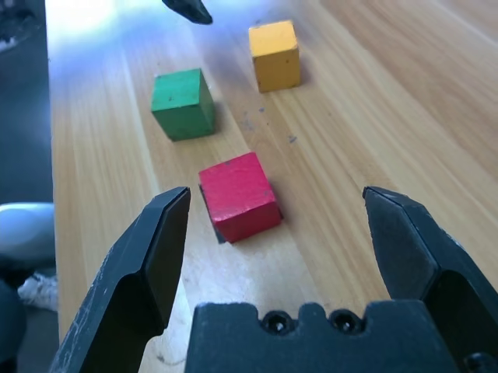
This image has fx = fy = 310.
how long the matte yellow cube is, in metres? Digits only. Answer: 0.057
width of the red block near (243, 207), in metres? Digits only. Answer: 0.042
In the real world, how wide is the matte yellow cube, in metres? Digits only. Answer: 0.039
